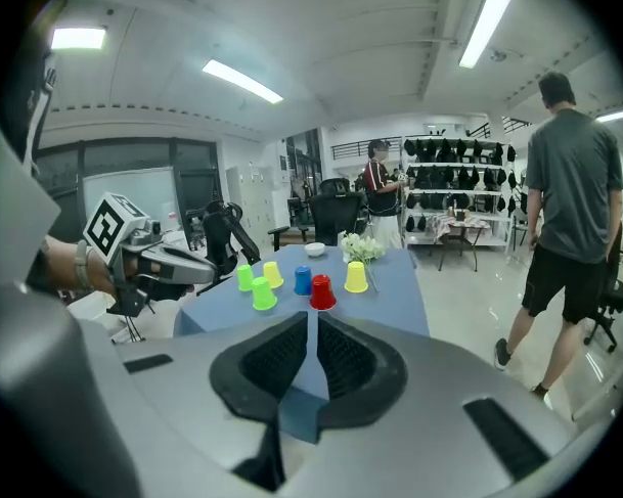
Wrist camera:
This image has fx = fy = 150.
**What's the distance to the spot at pixel (x=254, y=170) from the camera position (metres)?**
2.95

**What's farther from the viewpoint: the spot at pixel (x=339, y=134) or the spot at pixel (x=205, y=156)?**
spot at pixel (x=339, y=134)

**Could you figure out which of the spot at pixel (x=427, y=299) and the spot at pixel (x=384, y=198) is farther away?**
spot at pixel (x=384, y=198)

**Is the separation between the spot at pixel (x=307, y=165) and the camera under 7 m?**
yes

